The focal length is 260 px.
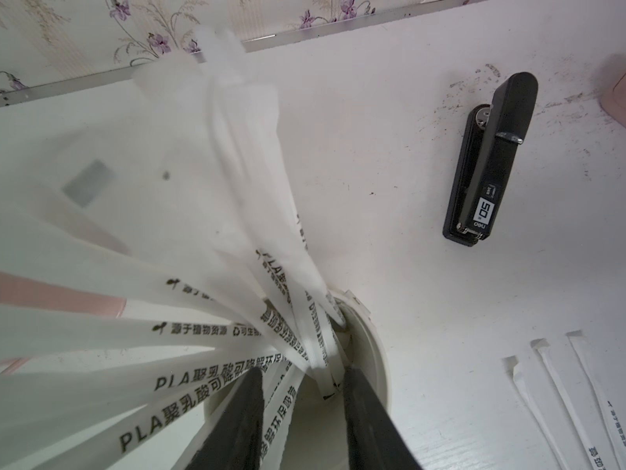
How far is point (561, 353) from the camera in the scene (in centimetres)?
24.8

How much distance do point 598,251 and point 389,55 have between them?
0.972 ft

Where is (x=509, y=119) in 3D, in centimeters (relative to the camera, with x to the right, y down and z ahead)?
(17.5, -9.7, 23.6)

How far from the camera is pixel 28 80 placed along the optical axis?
0.306 metres

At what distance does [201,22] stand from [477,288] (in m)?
0.407

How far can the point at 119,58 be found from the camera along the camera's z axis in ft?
1.025

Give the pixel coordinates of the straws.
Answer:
[199,321]

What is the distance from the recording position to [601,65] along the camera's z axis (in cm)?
31.9

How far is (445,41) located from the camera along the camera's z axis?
12.64 inches

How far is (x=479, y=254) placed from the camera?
0.266 metres

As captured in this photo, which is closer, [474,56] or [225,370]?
[225,370]

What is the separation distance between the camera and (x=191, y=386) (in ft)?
0.342

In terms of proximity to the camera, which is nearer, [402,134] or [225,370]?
[225,370]

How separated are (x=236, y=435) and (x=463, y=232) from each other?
0.805 ft

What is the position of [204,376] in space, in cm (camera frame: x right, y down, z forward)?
(-4.5, 5.5, 11.0)

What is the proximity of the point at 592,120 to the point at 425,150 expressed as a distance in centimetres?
20.0

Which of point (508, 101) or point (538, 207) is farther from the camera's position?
point (538, 207)

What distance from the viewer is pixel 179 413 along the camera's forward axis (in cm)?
9.6
